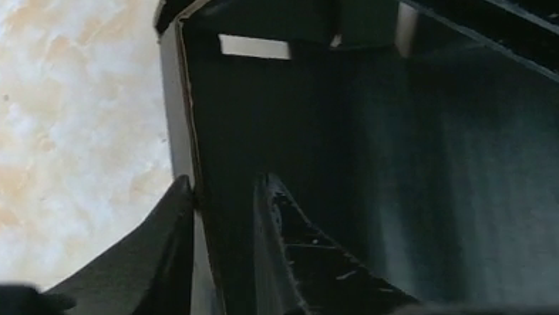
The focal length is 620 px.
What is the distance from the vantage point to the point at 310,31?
0.605 feet

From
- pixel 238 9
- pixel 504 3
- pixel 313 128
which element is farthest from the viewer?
pixel 313 128

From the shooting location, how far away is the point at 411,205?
200 mm

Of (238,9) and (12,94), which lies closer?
(238,9)

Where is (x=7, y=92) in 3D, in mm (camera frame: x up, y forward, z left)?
(29, 269, 124)

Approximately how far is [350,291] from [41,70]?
0.222m

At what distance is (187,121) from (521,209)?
11.3cm

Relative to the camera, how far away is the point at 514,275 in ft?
0.666

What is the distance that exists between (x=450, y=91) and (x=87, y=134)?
154 mm

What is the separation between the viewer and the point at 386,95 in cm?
20.0

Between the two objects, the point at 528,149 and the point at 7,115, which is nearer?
the point at 528,149

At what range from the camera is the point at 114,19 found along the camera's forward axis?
0.251 meters

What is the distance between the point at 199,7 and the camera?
0.518ft

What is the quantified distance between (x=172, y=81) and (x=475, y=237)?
0.109 metres

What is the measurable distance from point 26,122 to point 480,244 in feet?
0.641

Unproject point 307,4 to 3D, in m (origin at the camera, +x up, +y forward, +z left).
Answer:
(0.044, 0.175, -0.008)

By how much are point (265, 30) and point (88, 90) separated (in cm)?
11.6

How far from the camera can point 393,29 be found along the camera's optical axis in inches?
7.64

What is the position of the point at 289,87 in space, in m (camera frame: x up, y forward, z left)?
(0.021, 0.183, -0.003)

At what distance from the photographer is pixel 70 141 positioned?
26.9 cm

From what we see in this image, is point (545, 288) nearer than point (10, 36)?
Yes

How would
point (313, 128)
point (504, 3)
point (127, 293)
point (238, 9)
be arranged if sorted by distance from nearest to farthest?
point (127, 293) → point (504, 3) → point (238, 9) → point (313, 128)

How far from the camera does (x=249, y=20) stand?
16.9cm
